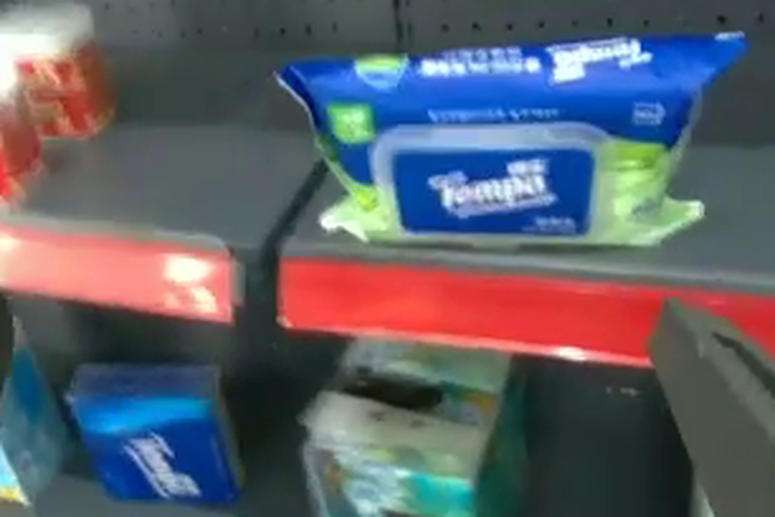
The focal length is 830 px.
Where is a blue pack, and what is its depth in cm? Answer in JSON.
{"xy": [150, 411], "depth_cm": 72.8}
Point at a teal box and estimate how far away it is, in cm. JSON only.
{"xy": [414, 447], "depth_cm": 58.5}
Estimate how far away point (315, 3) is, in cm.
65.1
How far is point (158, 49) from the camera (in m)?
0.723
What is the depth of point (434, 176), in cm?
39.6
